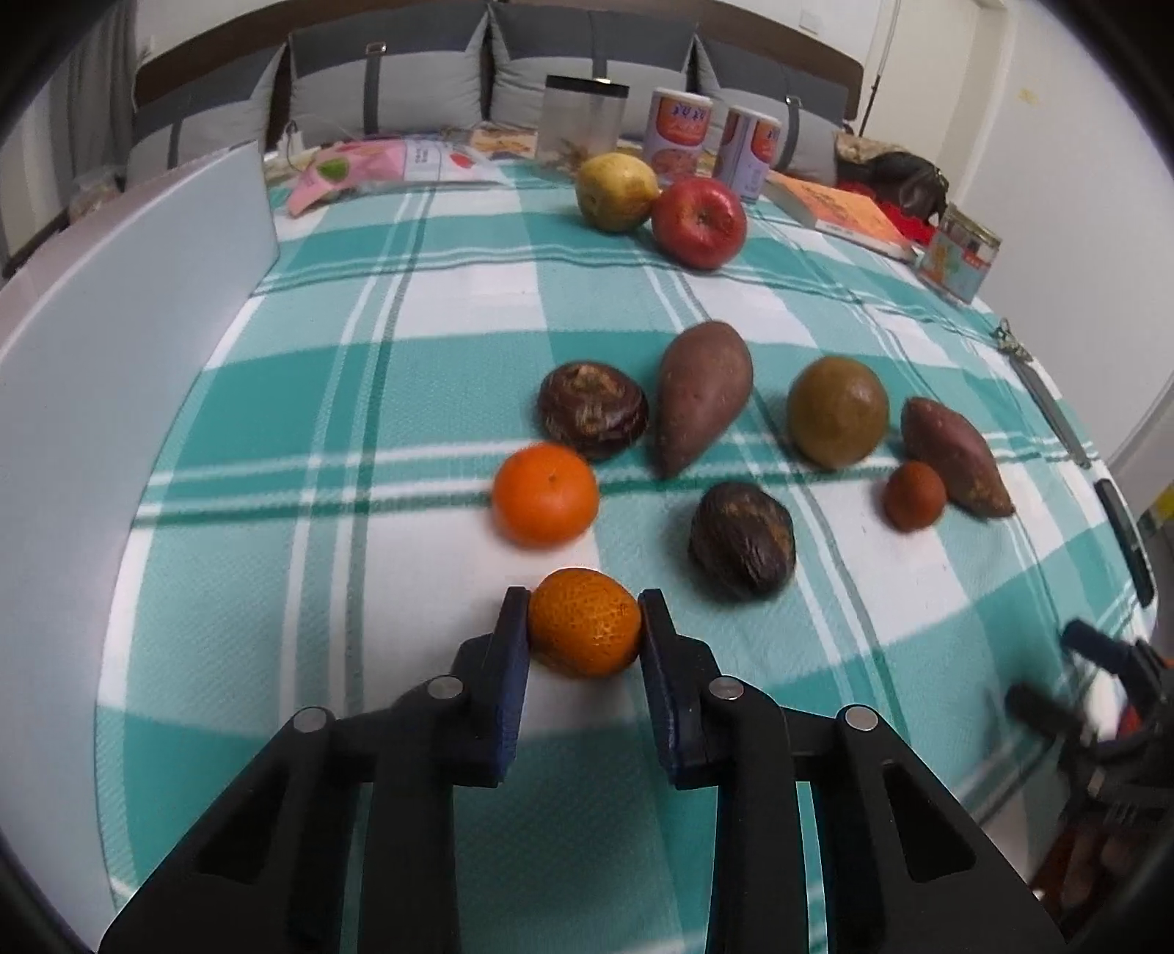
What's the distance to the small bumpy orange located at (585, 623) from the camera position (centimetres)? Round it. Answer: It's roughly 10 cm from the lens.
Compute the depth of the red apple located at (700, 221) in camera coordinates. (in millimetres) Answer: Roughly 259 mm from the viewpoint.
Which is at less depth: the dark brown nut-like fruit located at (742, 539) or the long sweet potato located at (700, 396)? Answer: The dark brown nut-like fruit is closest.
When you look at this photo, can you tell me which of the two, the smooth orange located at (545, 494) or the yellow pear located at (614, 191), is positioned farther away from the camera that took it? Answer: Looks like the yellow pear.
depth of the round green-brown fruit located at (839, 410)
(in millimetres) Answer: The round green-brown fruit located at (839, 410) sits about 160 mm away.
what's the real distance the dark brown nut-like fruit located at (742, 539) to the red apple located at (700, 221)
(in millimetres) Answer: Estimated: 238 mm.
